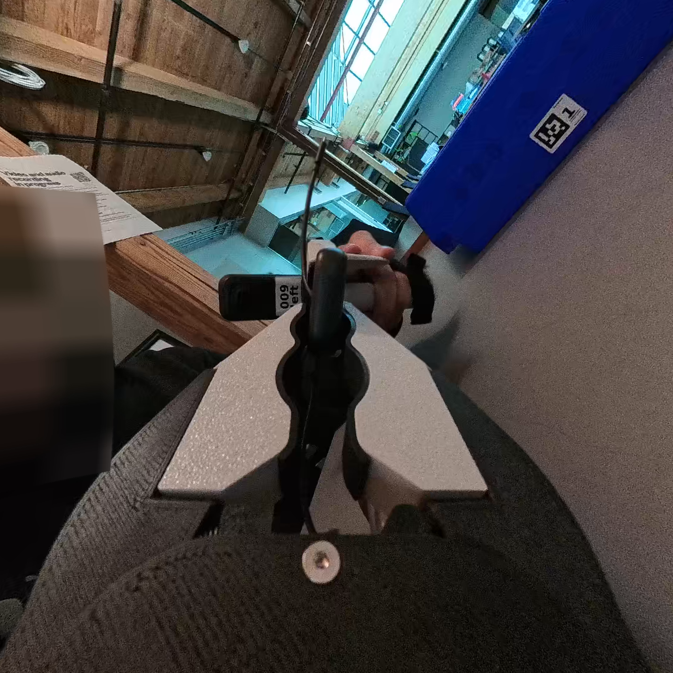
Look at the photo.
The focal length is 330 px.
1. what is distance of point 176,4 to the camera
approximately 110.2 inches
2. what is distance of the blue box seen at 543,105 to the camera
approximately 12.5 inches
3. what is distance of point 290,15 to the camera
approximately 165.5 inches
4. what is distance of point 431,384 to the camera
approximately 3.5 inches
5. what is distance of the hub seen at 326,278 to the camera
approximately 4.5 inches
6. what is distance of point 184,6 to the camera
approximately 111.2 inches
